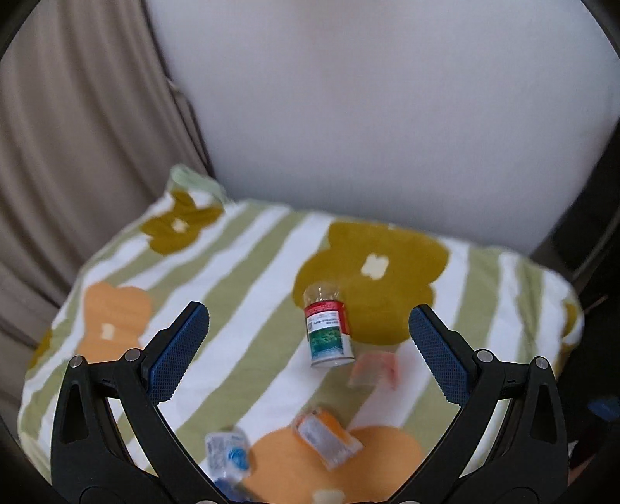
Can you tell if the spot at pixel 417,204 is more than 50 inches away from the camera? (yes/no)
No

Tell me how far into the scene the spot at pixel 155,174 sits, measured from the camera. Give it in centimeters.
77.1 centimeters

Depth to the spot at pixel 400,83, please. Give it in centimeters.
38.6 centimeters

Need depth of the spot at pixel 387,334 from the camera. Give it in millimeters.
350 millimeters

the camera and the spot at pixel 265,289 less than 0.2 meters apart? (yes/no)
No

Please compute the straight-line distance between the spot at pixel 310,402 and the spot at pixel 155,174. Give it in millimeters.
925 millimeters

